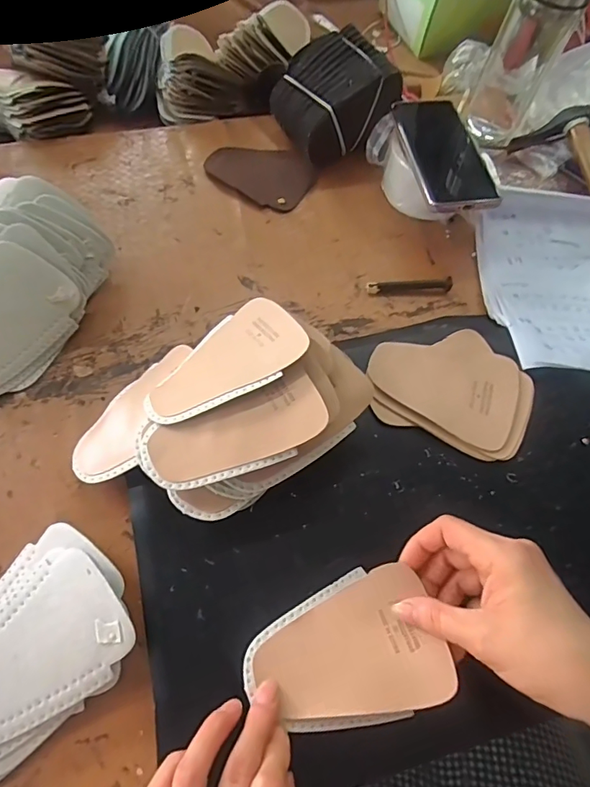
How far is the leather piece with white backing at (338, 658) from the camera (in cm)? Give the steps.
Edges: (243, 666), (425, 593)
Real span ≈ 12.8 cm
Apparent span = √((425 - 243)² + (666 - 593)²) = 196 px
Focal length ≈ 480 px
Depth = focal length · real span / apparent span = 480 · 12.8 / 196 = 31.3 cm
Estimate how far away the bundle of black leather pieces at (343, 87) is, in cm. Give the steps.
Edges: (292, 143), (385, 55)
Real span ≈ 15.1 cm
Apparent span = √((385 - 292)² + (143 - 55)²) = 128 px
Depth = focal length · real span / apparent span = 480 · 15.1 / 128 = 56.6 cm
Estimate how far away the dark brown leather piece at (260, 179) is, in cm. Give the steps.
Edges: (204, 170), (317, 174)
Real span ≈ 13.3 cm
Apparent span = √((317 - 204)² + (174 - 170)²) = 113 px
Depth = focal length · real span / apparent span = 480 · 13.3 / 113 = 56.5 cm
